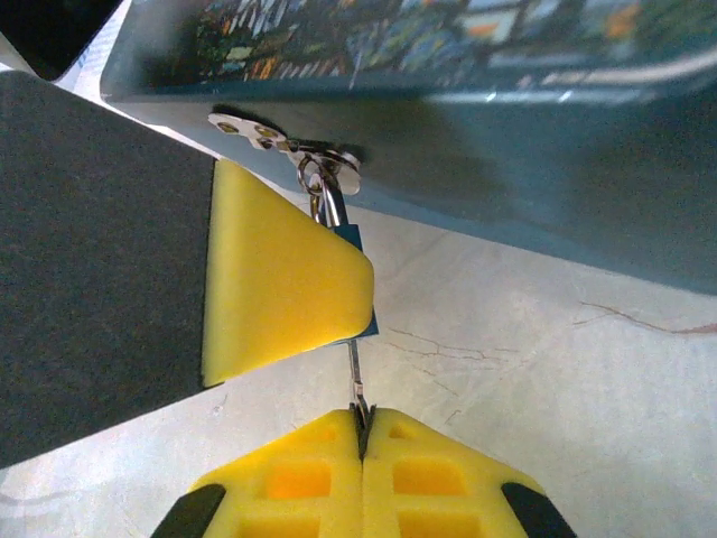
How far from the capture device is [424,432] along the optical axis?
79 mm

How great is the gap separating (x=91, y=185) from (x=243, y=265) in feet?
0.076

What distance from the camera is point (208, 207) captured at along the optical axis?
0.066m

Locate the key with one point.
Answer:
(354, 373)

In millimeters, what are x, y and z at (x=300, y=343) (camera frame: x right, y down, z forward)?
(-9, 13, 76)

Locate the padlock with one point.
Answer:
(348, 238)

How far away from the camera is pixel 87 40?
119 mm

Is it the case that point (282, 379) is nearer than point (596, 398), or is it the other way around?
point (596, 398)

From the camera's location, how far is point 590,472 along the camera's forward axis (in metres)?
0.090

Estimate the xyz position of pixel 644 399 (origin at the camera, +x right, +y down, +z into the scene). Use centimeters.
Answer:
(5.9, 2.6, 8.8)

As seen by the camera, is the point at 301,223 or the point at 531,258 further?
the point at 531,258

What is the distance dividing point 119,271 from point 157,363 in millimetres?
14

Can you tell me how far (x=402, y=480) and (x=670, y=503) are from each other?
5.2 cm

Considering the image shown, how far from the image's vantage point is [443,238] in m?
0.130

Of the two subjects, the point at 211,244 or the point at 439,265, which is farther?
the point at 439,265

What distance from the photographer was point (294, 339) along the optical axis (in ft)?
0.245

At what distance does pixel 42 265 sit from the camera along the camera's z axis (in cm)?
5.7

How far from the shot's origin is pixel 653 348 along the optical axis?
0.292 feet

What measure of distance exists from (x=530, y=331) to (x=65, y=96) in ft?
0.335
